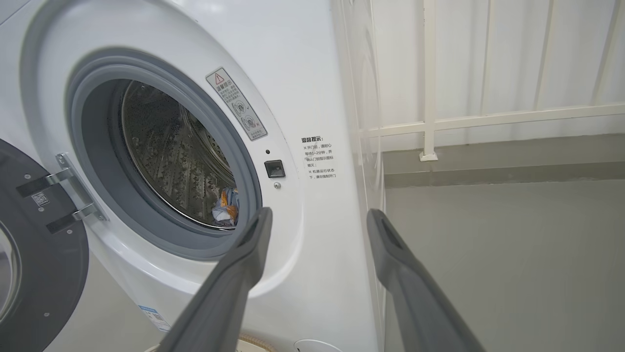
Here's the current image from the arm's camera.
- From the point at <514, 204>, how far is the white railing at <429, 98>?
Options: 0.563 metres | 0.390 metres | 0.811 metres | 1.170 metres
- 0.390 metres
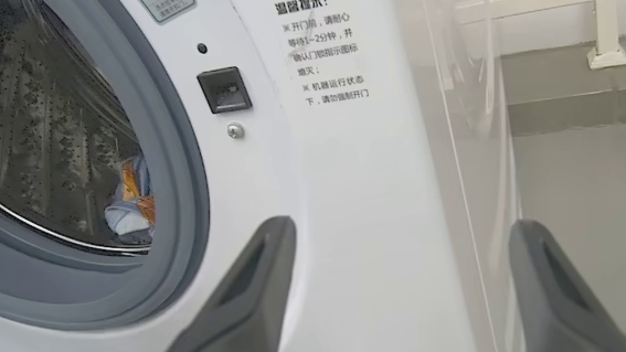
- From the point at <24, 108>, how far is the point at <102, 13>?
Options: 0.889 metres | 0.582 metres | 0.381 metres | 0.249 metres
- 0.381 metres
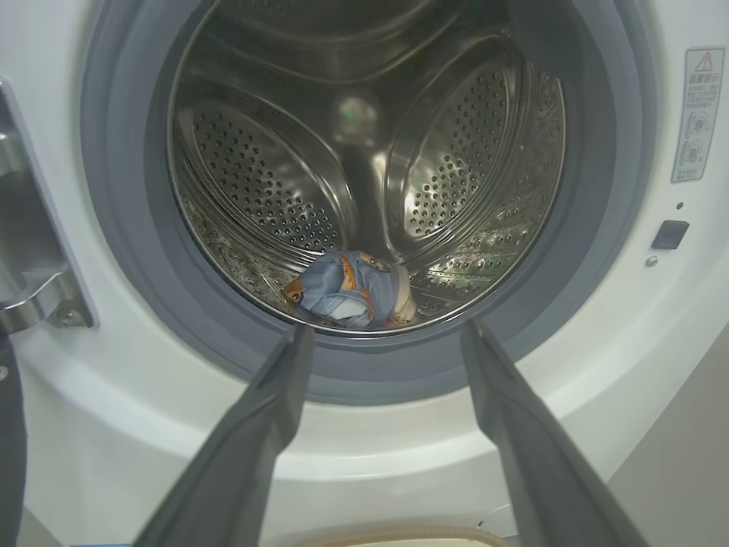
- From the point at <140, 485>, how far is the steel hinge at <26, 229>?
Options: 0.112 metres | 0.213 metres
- 0.213 metres
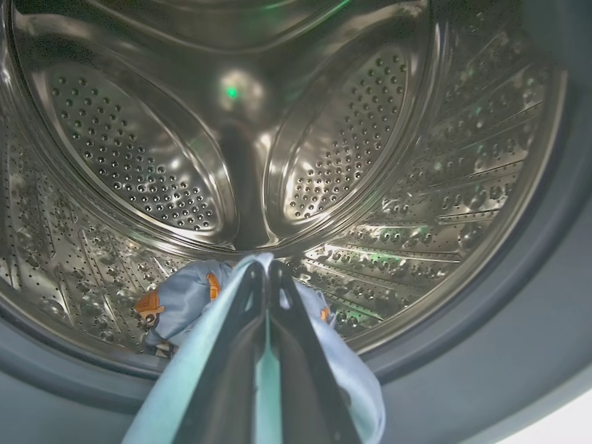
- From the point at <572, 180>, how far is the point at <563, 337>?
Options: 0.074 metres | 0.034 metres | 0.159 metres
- 0.074 metres
